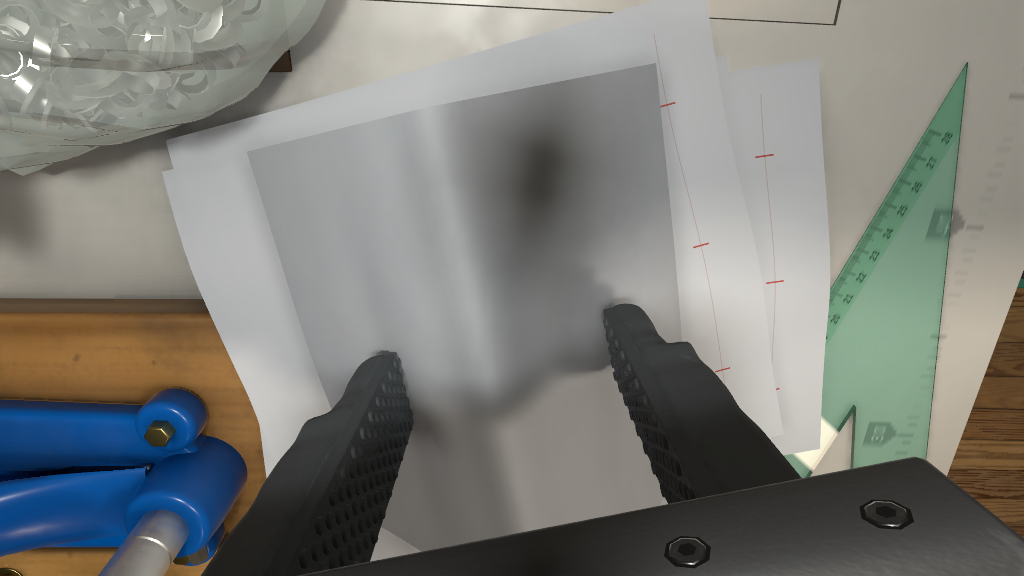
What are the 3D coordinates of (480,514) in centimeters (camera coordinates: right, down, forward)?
(-1.0, 6.9, 18.5)

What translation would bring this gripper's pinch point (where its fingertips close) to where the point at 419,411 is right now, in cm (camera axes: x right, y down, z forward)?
(-2.7, 1.5, 0.4)

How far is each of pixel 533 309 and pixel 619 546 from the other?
0.101 metres

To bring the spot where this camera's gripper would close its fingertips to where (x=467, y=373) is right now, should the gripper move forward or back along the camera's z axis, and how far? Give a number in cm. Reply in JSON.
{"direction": "back", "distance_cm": 2.1}

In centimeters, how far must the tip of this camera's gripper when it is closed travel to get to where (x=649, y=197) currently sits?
7.6

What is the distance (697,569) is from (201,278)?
0.213 meters

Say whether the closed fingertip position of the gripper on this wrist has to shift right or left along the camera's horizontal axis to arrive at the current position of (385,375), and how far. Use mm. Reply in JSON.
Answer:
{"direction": "left", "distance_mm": 34}

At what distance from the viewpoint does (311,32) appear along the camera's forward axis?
212mm

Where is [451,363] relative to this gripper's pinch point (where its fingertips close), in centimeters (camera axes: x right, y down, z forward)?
(-1.5, -0.3, -1.7)

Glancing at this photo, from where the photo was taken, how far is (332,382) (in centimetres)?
22.5

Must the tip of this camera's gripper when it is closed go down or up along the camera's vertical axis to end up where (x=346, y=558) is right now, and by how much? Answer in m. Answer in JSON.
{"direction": "down", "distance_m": 0.028}

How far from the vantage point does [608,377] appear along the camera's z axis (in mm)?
194

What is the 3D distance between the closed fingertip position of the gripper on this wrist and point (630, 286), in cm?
5.0

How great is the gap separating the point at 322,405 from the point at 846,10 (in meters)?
0.244

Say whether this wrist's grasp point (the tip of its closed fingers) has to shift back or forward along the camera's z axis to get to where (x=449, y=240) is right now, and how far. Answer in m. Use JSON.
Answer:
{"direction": "back", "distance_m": 0.035}

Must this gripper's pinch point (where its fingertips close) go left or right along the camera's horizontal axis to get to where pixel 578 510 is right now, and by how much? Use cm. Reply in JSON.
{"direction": "right", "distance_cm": 2.2}

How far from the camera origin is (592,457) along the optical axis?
189 mm

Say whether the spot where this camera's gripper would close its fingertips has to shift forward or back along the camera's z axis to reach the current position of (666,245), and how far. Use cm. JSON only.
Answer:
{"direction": "forward", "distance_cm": 3.3}

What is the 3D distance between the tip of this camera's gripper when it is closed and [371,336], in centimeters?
4.5

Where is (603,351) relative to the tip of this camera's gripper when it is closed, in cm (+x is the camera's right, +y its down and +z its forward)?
(3.1, -0.4, 0.7)
